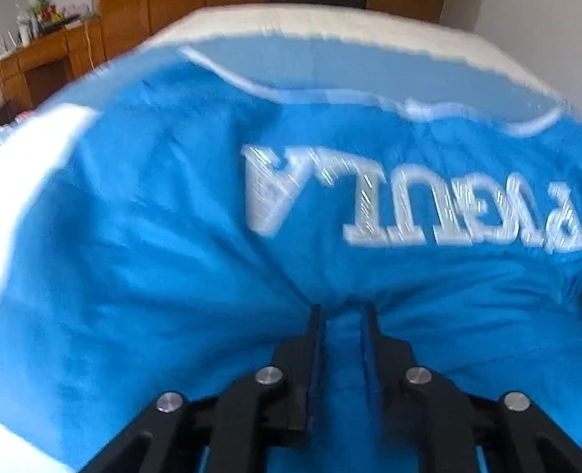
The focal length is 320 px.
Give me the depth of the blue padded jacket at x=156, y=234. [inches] 5.0 in
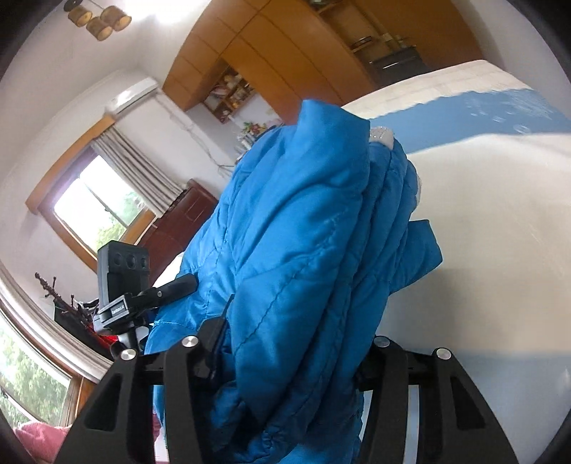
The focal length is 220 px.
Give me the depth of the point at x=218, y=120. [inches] 116.9 in
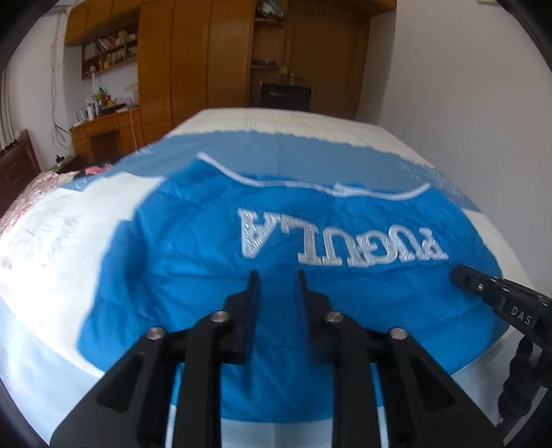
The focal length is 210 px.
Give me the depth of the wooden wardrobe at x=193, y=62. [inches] 53.2 in
